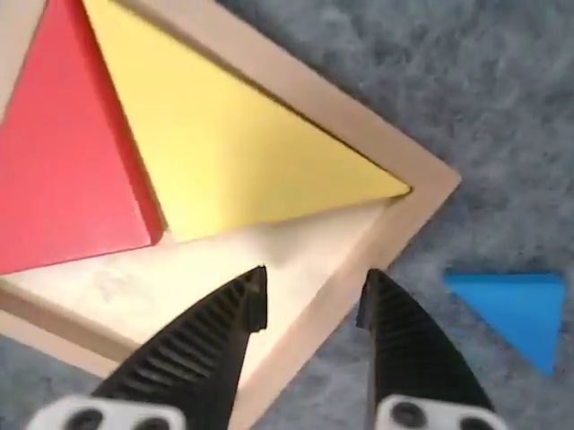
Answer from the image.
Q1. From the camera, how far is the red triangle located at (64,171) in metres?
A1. 0.110 m.

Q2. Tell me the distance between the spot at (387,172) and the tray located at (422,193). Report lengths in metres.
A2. 0.012 m or so.

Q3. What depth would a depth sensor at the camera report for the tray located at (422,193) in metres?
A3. 0.112 m from the camera.

